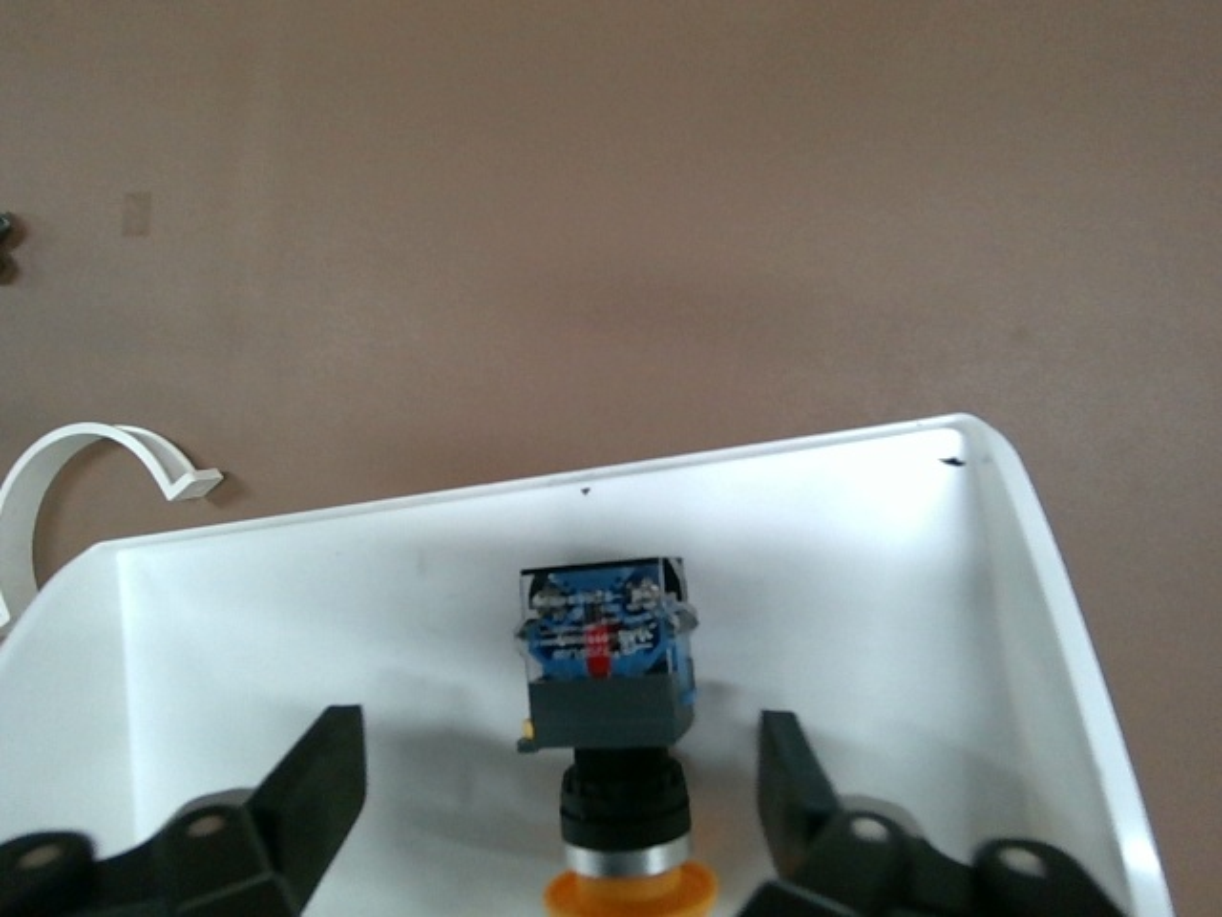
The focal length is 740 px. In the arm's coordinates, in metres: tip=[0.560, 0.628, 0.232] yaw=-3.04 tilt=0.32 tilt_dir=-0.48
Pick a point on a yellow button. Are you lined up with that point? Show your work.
Yellow button: at (604, 717)
Where the gripper would land: (567, 730)
Error right in the image ≈ 0.013 m
Error up in the image ≈ 0.008 m
Image right, in the arm's axes = (cos(yaw), sin(yaw)) = (cos(-3.04), sin(-3.04)) = (-0.995, -0.101)
Image up, in the arm's axes = (-sin(yaw), cos(yaw)) = (0.101, -0.995)
Move = error right × image right + error up × image up = 0.013 × (-0.995, -0.101) + 0.008 × (0.101, -0.995) = (-0.012, -0.009) m
New position = tip + move = (0.560, 0.628) + (-0.012, -0.009) = (0.548, 0.619) m
Length of the move = √((-0.012)² + (-0.009)²) = 0.015 m
Lined up (within 0.02 m)? 0.015 < 0.02, so yes
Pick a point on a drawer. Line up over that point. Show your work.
Drawer: at (287, 629)
Where the gripper would land: (567, 730)
Error right in the image ≈ -0.088 m
Error up in the image ≈ 0.016 m
Image right, in the arm's axes = (cos(yaw), sin(yaw)) = (cos(-3.04), sin(-3.04)) = (-0.995, -0.101)
Image up, in the arm's axes = (-sin(yaw), cos(yaw)) = (0.101, -0.995)
Move = error right × image right + error up × image up = -0.088 × (-0.995, -0.101) + 0.016 × (0.101, -0.995) = (0.089, -0.007) m
New position = tip + move = (0.560, 0.628) + (0.089, -0.007) = (0.649, 0.621) m
Length of the move = √(0.089² + (-0.007)²) = 0.089 m
Lined up before moving (within 0.02 m)? 0.089 ≥ 0.02, so no
